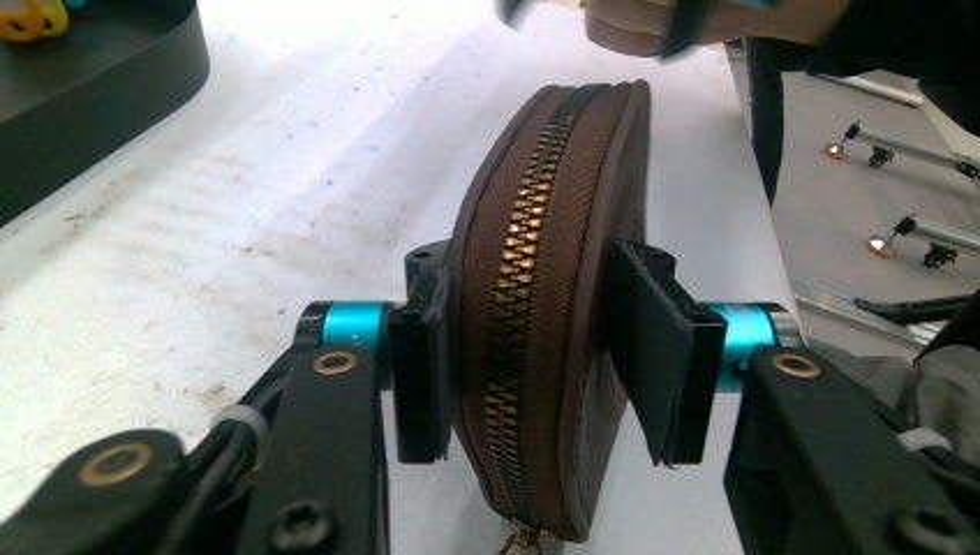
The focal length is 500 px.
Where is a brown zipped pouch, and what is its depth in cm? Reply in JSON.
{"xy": [544, 287], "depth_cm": 8.2}
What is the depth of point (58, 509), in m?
0.05
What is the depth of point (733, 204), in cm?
25.2
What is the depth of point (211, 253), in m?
0.17
